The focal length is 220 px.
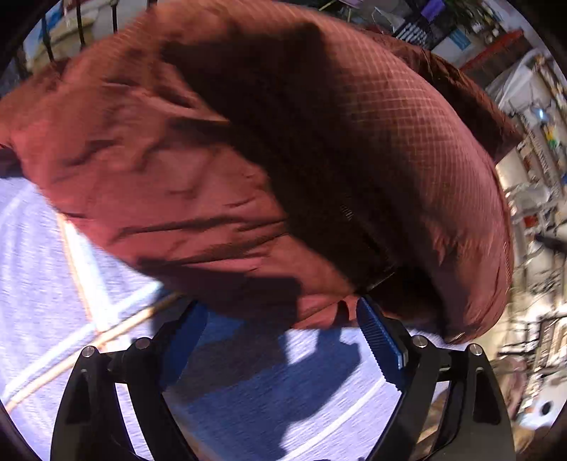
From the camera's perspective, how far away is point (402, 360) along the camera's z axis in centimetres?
6.5
